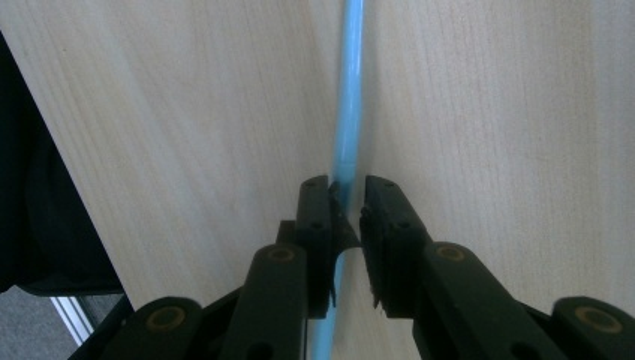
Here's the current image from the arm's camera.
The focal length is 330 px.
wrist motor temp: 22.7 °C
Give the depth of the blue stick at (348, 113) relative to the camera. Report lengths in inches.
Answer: 4.8
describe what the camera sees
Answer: Two black gripper fingers are over a light blue, rod-like object on a pale wood-grain surface, with something black and a bit of grey floor at the left edge.
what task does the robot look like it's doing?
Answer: Probably gripping the blue rod-like object
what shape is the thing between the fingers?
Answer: It's long and thin, like a rod or tube.
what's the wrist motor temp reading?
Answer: 22.7 °C
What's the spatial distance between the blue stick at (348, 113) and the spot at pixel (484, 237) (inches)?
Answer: 3.0
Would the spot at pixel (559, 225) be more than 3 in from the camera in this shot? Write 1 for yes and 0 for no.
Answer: 1
